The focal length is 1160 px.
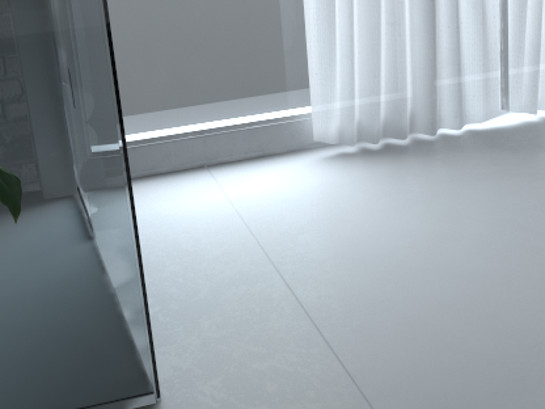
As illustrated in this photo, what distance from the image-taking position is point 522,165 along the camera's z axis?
318 cm

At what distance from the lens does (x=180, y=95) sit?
3334mm

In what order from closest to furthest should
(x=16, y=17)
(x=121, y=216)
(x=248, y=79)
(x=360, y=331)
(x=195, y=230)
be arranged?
(x=16, y=17), (x=121, y=216), (x=360, y=331), (x=195, y=230), (x=248, y=79)

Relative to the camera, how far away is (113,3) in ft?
10.5

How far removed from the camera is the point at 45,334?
2.11 meters

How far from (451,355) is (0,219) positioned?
895 millimetres

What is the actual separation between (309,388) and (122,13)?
55.6 inches

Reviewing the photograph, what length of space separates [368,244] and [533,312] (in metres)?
0.51

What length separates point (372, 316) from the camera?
2.45 m

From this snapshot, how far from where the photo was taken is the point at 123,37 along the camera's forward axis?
3235mm

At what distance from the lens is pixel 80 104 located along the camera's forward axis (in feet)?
6.48

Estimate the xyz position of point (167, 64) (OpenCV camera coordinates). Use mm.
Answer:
(-294, -393, 3294)

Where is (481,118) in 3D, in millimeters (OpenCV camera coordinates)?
(635, -261, 3480)

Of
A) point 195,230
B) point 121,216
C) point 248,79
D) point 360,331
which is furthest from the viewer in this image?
point 248,79

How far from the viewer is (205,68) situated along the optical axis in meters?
3.33

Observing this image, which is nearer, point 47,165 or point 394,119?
point 47,165

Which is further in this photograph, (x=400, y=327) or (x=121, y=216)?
(x=400, y=327)

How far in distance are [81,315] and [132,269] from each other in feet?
0.40

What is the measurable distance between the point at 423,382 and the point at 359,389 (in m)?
0.12

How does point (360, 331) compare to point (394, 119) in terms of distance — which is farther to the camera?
point (394, 119)

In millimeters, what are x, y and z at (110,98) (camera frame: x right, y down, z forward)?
(-271, -178, 1986)

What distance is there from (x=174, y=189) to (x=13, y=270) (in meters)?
1.20

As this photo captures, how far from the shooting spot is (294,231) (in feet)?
9.49
